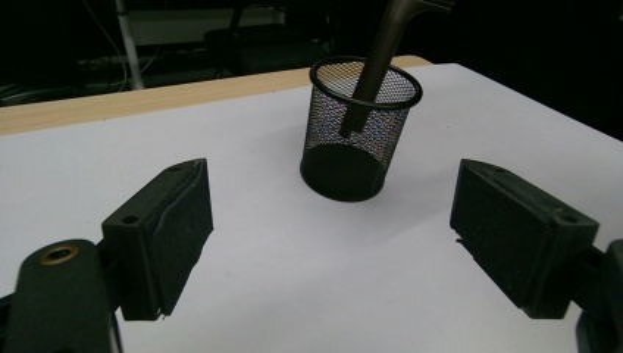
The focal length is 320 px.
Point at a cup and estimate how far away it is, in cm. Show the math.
Location: (357, 133)
Endpoints: (307, 124), (399, 134)
Apparent size = √((399 − 307)² + (134 − 124)²) = 93 px
Actual size ≈ 7.5 cm
Distance from the camera = focal length × actual size / apparent size = 320 × 7.5 / 93 = 25.8 cm
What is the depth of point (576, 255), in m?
0.068
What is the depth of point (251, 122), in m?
0.365
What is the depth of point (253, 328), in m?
0.191
